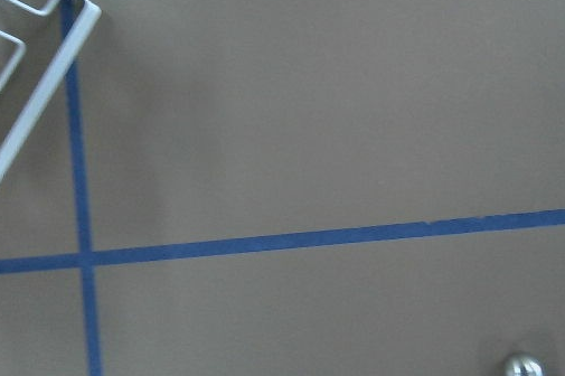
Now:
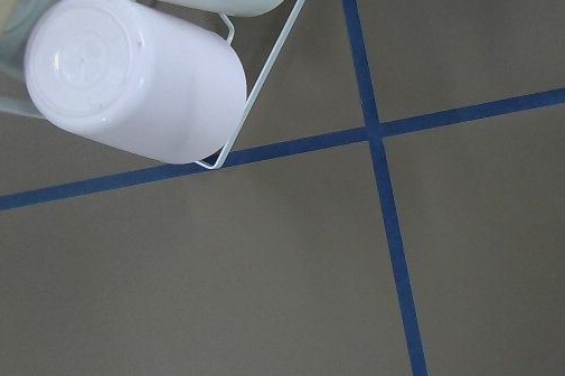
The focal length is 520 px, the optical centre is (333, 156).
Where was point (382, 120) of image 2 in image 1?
[94, 248]
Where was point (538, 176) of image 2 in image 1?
[237, 321]
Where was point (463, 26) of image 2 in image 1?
[181, 162]
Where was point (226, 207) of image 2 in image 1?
out of view
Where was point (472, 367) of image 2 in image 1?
out of view
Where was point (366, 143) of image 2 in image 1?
[77, 270]
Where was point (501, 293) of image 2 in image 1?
out of view
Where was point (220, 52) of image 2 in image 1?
out of view
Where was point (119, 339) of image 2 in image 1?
out of view
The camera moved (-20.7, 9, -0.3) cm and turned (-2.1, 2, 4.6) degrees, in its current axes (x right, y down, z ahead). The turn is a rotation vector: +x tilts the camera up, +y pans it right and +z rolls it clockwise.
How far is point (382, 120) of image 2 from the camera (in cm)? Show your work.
Same point in image 1: (94, 248)
Lens distortion: small
Without the rotation = (94, 248) rotated by (2.1, -2, -4.6) degrees = (81, 250)
Parallax in x = 81 - 382 = -301 px
Pixels from centre = 81 - 333 = -252 px
Depth = (focal length · move right - pixels from centre · move ahead) / parallax = (520 · (-20.7) - (-252) · (-0.3)) / (-301) = (-10764 - 75.6) / (-301) = -10839.6 / (-301) = 36.0 cm
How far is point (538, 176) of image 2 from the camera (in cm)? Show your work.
Same point in image 1: (237, 321)
Lens distortion: small
Without the rotation = (237, 321) rotated by (2.1, -2, -4.6) degrees = (232, 309)
Parallax in x = 232 - 538 = -306 px
Pixels from centre = 232 - 333 = -101 px
Depth = (focal length · move right - pixels from centre · move ahead) / parallax = (520 · (-20.7) - (-101) · (-0.3)) / (-306) = (-10764 - 30.3) / (-306) = -10794.3 / (-306) = 35.3 cm
